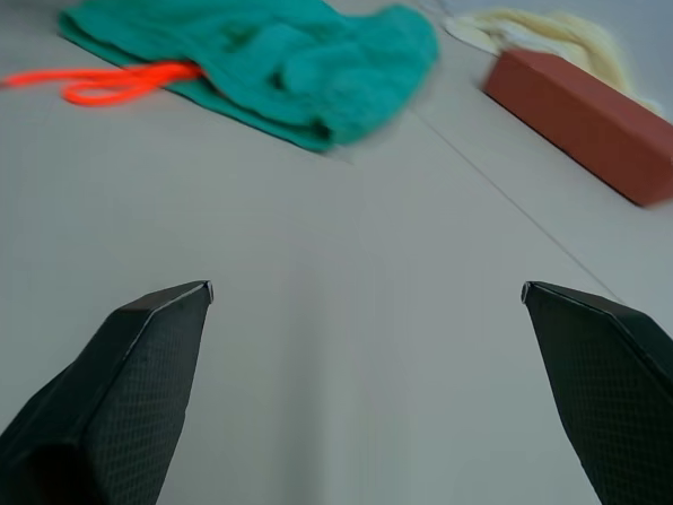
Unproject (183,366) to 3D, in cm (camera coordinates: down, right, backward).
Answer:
(2.2, -2.9, -8.5)

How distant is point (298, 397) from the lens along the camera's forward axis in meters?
0.179

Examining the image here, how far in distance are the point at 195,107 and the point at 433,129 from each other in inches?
8.24

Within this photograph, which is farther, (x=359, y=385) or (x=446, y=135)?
(x=446, y=135)

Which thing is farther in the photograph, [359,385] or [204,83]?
[204,83]

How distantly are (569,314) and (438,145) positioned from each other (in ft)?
1.053

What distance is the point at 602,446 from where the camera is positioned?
0.232ft

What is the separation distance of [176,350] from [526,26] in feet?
2.539

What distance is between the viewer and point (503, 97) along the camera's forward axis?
510 millimetres

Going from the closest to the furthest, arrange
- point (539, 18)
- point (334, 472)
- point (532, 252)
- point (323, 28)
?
1. point (334, 472)
2. point (532, 252)
3. point (323, 28)
4. point (539, 18)

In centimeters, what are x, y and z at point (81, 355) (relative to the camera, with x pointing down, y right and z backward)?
(1.5, -3.7, -6.5)

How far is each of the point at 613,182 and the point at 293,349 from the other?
1.251 feet

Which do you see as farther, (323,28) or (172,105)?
(323,28)

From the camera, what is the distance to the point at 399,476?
0.540ft

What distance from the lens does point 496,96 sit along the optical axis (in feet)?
1.693

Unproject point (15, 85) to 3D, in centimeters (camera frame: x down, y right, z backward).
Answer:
(-10.9, -21.0, -28.8)

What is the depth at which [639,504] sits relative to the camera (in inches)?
2.47

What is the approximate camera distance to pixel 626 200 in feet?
1.337

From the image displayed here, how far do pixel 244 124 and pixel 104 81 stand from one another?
0.328 feet

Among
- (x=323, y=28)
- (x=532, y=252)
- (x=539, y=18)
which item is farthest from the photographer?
(x=539, y=18)

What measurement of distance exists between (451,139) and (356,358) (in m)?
0.267

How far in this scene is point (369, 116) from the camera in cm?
33.7

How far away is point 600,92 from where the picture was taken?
0.461 m
